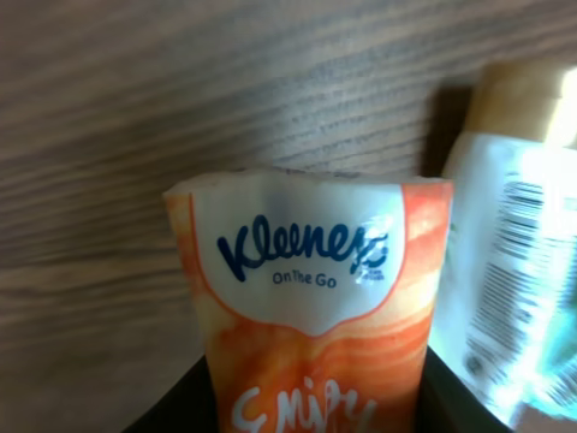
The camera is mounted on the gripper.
Is 'go left' good advice for getting the gripper to the gold cap at pixel (545, 101), judging by the camera view? no
Someone faces the lens and wants the packet at pixel (313, 250). Starting from the gold cap at pixel (545, 101), which way should they reach, their left or right? right
